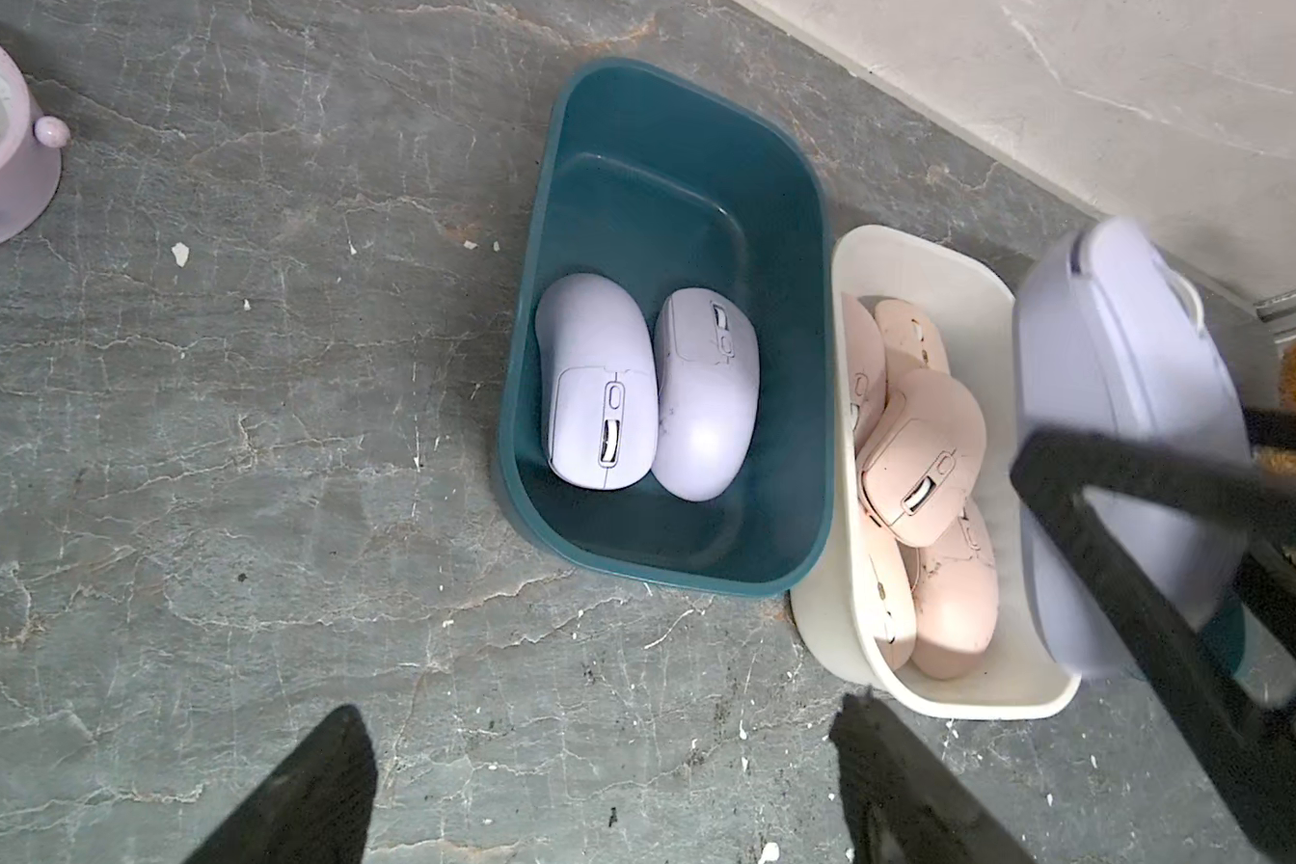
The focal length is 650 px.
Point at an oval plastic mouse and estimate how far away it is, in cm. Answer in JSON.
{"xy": [587, 317], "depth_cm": 32.4}
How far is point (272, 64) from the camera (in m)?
0.33
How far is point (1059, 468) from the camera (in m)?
0.14
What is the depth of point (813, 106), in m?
0.50
